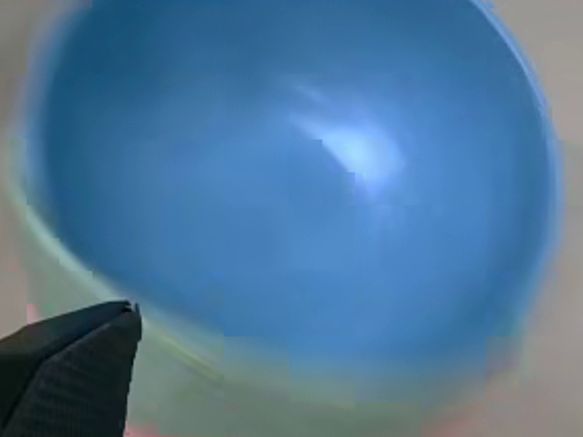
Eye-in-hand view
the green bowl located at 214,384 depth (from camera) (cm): 16.2
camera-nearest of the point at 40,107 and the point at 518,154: point at 40,107
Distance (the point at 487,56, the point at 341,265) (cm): 7.6
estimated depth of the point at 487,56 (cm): 23.8
